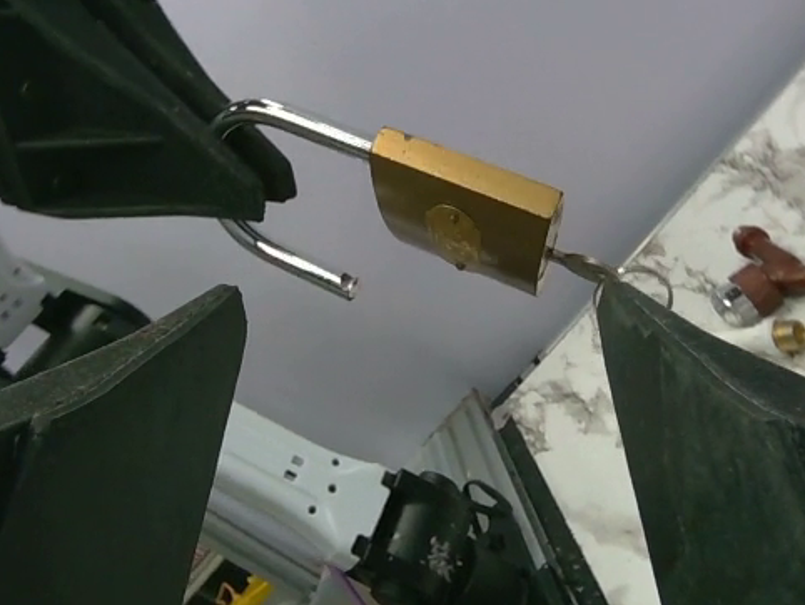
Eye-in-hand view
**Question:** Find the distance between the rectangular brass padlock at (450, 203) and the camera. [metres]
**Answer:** 0.165 m from the camera.

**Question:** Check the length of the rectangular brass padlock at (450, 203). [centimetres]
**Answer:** That's around 4.9 cm.

